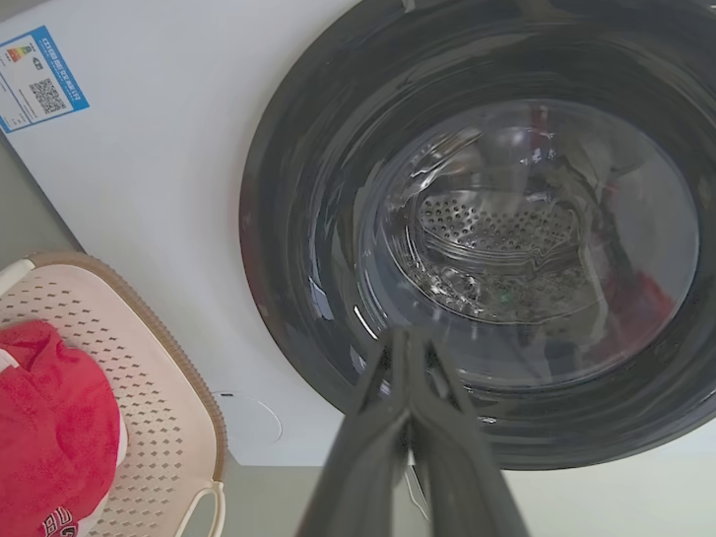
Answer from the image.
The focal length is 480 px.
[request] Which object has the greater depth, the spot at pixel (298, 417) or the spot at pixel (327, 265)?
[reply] The spot at pixel (298, 417)
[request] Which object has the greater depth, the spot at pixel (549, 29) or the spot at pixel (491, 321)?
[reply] The spot at pixel (491, 321)
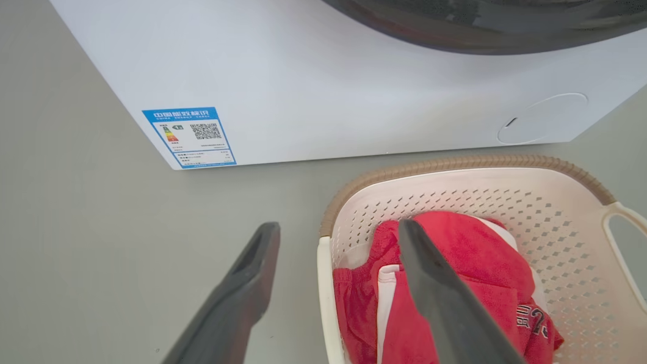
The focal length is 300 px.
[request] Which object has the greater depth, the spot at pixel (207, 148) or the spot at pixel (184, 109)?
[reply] The spot at pixel (207, 148)
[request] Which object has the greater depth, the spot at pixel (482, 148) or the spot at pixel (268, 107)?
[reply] The spot at pixel (482, 148)
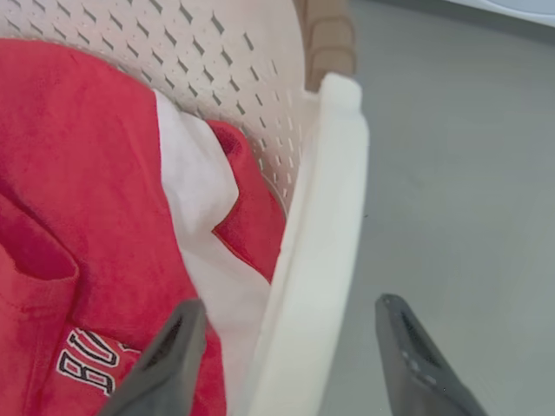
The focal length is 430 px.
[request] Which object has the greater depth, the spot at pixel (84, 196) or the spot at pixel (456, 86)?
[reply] The spot at pixel (456, 86)
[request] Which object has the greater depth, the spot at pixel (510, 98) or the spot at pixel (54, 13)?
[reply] The spot at pixel (510, 98)
